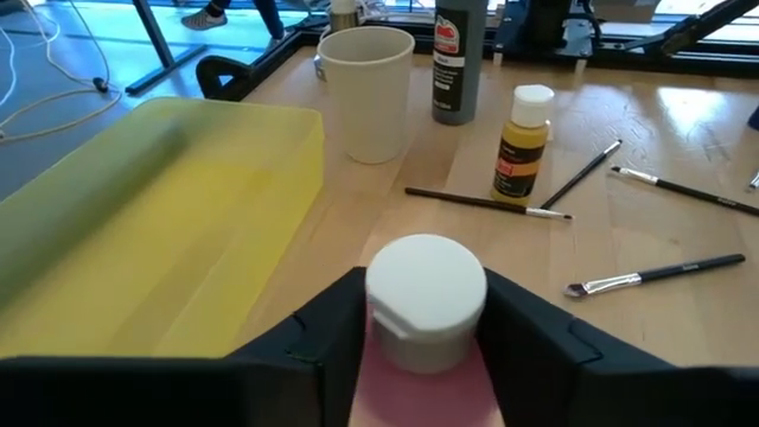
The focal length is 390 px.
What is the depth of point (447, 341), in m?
0.082
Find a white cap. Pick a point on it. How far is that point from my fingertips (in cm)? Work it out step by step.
Where the fingertips would meet: at (418, 284), depth ≈ 11.0 cm
White cap: at (423, 288), depth ≈ 8.7 cm
Forward = object depth - fingertip depth = 8.7 - 11.0 = -2.3 cm
Right of the fingertips ≈ -0.1 cm
Down from the fingertips ≈ -0.3 cm
Distance = sqrt(forward^2 + right^2 + down^2) = sqrt((-2.3)^2 + (-0.1)^2 + (-0.3)^2) = 2.3 cm
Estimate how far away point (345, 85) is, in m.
0.323
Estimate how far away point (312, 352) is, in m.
0.061
